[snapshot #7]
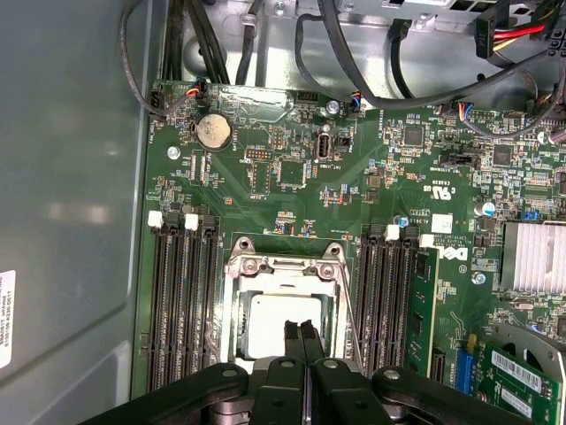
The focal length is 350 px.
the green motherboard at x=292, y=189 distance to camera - 21.8 cm
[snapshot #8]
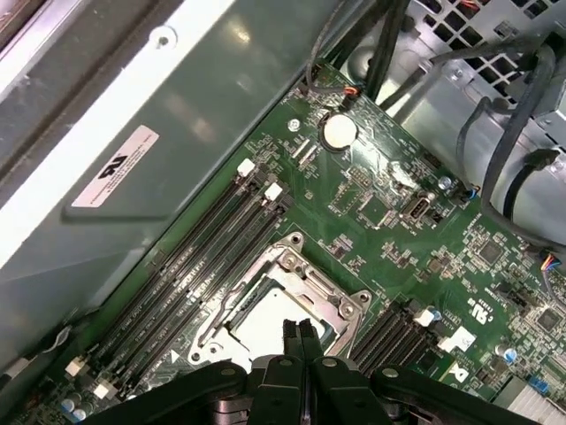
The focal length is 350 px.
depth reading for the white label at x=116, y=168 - 10.3 cm
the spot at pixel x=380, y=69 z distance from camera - 22.7 cm
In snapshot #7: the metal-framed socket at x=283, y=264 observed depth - 21.1 cm
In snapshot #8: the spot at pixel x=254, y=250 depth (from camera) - 21.6 cm
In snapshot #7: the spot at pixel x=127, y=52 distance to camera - 17.3 cm
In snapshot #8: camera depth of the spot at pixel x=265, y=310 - 21.0 cm
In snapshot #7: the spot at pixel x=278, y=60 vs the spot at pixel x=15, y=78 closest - The spot at pixel x=15, y=78
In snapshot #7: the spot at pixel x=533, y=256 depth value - 21.4 cm
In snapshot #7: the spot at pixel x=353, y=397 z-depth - 9.1 cm
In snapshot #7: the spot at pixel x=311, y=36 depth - 23.1 cm
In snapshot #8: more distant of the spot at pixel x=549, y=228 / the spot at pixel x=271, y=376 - The spot at pixel x=549, y=228
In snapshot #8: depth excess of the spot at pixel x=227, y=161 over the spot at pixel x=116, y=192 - 9.9 cm
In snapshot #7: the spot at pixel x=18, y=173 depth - 10.9 cm
